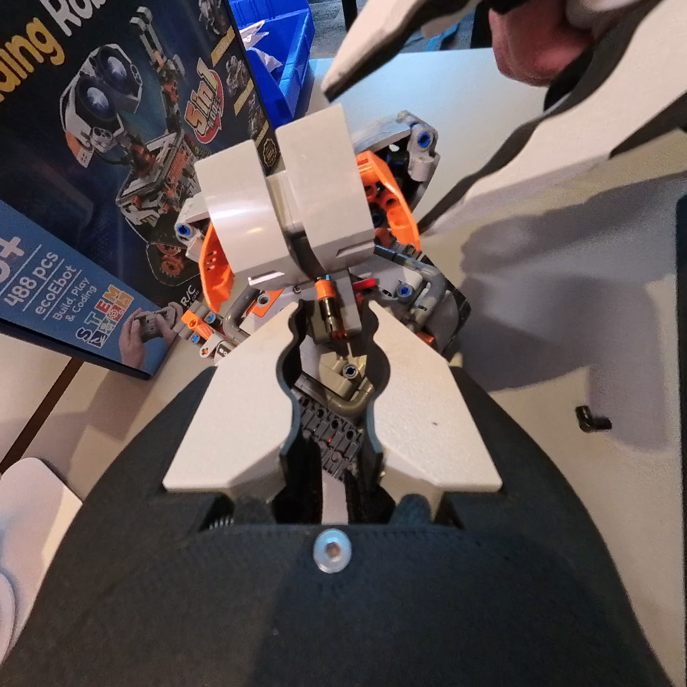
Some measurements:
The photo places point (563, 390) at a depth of 0.230 meters.
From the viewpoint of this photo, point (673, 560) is 0.186 meters away.
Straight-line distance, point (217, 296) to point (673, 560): 0.284 meters.
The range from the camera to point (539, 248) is 0.275 meters.
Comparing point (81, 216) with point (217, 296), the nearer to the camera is point (217, 296).
